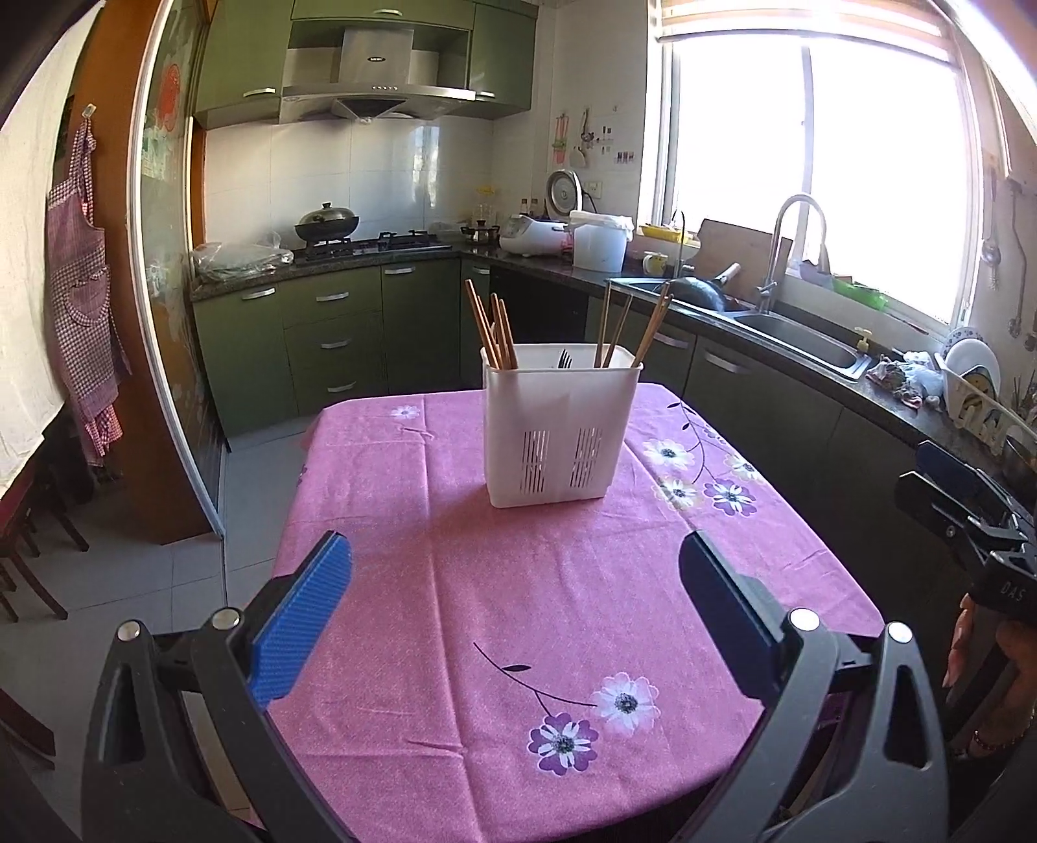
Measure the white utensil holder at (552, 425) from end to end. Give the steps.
Actual span ≈ 16.2 cm
Opposite edges: (562, 344), (564, 501)
Span in the image = sqrt((564 - 562)^2 + (501 - 344)^2) = 157 px
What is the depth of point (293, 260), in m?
1.521
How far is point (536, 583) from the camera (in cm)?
32.9
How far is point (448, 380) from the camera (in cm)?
211.0
